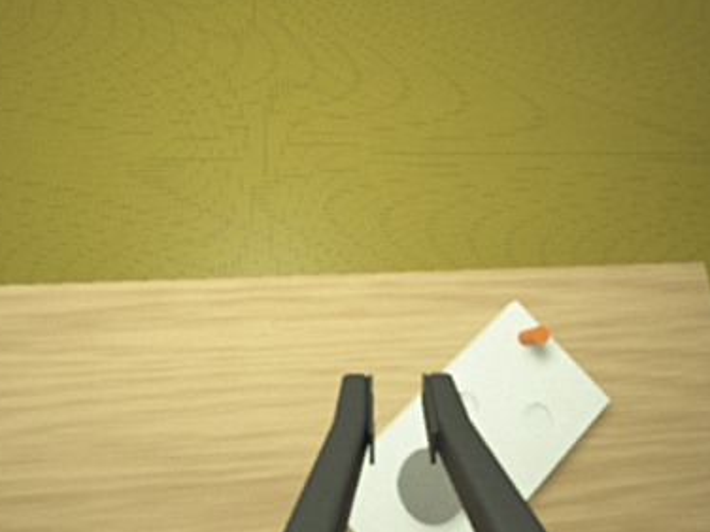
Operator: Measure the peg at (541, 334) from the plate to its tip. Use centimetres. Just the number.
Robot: 3
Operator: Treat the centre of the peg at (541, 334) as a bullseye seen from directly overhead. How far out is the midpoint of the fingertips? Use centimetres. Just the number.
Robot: 16
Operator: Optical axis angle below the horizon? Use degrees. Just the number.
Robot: 75
